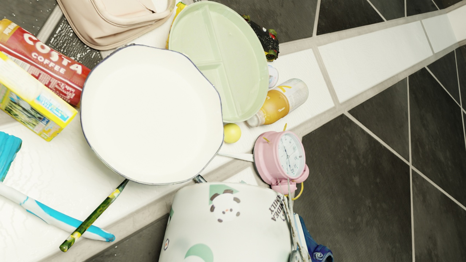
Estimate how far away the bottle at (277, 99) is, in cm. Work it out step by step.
Edges: (246, 123), (305, 84)
Real size ≈ 15.8 cm
Apparent size = √((305 - 246)² + (123 - 84)²) = 71 px
Focal length ≈ 330 px
Distance = focal length × real size / apparent size = 330 × 15.8 / 71 = 73.4 cm
